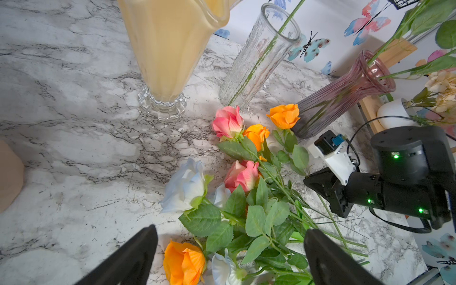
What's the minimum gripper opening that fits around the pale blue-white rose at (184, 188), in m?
0.041
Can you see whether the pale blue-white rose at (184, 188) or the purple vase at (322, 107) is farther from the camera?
purple vase
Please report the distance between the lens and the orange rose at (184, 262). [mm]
214
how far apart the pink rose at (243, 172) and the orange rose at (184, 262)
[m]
0.143
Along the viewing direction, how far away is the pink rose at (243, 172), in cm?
26.5
